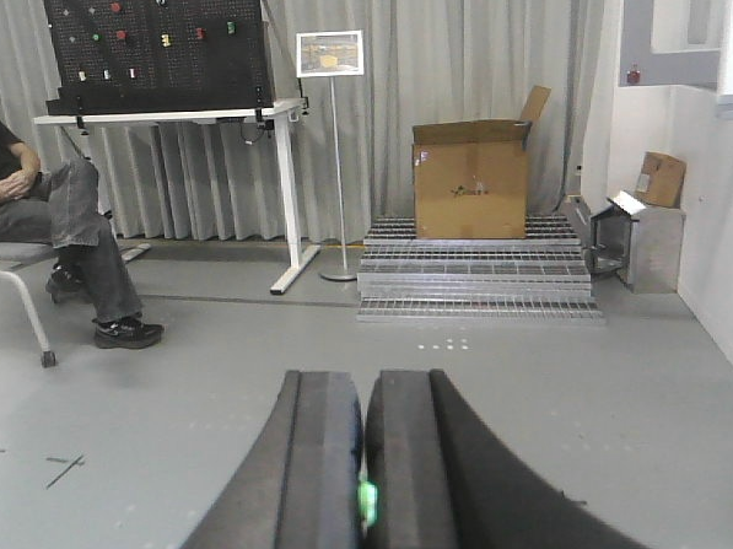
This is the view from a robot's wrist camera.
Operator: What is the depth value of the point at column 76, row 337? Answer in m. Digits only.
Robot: 2.498
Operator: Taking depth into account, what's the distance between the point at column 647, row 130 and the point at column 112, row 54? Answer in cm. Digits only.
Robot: 247.6
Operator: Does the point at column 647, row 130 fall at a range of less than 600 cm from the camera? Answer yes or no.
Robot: yes
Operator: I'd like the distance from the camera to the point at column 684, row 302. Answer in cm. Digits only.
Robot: 251.9
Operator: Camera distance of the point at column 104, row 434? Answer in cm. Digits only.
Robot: 184.5
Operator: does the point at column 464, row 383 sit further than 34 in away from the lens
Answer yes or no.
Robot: yes
